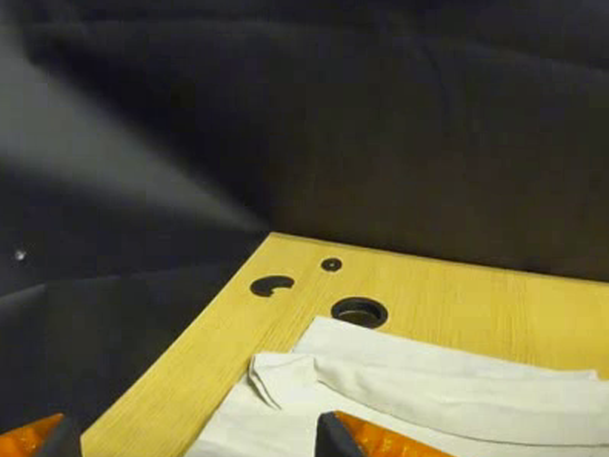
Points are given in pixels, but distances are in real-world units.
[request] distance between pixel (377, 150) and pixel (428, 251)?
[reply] about 15.3 centimetres
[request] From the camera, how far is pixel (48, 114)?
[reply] about 48.0 centimetres
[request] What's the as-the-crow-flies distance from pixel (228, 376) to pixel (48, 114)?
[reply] about 37.4 centimetres
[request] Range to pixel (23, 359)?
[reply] about 53.1 centimetres
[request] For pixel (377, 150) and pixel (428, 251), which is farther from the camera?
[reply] pixel (428, 251)
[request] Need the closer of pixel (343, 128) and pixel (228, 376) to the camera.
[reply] pixel (228, 376)
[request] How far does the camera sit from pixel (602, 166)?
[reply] about 40.5 centimetres
